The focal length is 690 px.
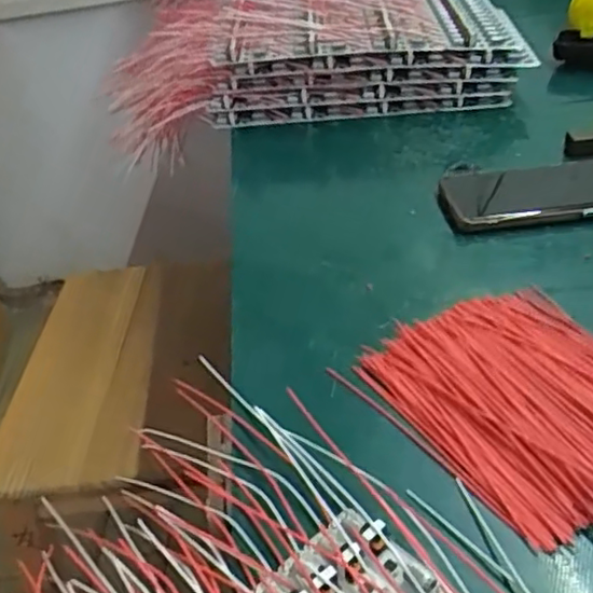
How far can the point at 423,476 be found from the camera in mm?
327

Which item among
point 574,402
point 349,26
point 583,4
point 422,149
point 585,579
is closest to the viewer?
point 585,579

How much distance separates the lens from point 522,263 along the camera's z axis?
484 millimetres

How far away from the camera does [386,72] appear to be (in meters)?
0.661

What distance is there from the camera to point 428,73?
2.151ft

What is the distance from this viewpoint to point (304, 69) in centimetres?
66.7

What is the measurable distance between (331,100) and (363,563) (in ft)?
1.650

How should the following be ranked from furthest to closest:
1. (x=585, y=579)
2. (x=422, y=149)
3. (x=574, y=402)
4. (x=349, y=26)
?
(x=349, y=26) → (x=422, y=149) → (x=574, y=402) → (x=585, y=579)

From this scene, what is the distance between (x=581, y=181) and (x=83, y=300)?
0.614 m

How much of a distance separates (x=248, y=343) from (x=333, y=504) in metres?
0.126

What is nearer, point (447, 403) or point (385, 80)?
point (447, 403)

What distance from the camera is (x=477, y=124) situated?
2.130ft

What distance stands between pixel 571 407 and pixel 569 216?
0.675 feet

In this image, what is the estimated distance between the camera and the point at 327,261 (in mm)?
496

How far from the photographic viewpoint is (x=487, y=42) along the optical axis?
2.100 ft

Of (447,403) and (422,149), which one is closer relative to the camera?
(447,403)

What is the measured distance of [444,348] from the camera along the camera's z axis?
1.235 ft

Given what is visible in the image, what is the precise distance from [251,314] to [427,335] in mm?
112

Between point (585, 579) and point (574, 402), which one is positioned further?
point (574, 402)

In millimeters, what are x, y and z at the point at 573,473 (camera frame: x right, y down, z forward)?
(126, 81, 303)

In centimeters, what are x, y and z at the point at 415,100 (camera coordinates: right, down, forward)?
(11.5, -18.8, 67.0)

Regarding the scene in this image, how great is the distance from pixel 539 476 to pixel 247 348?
177mm

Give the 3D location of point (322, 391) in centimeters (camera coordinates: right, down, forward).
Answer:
(1.5, 5.3, 37.7)
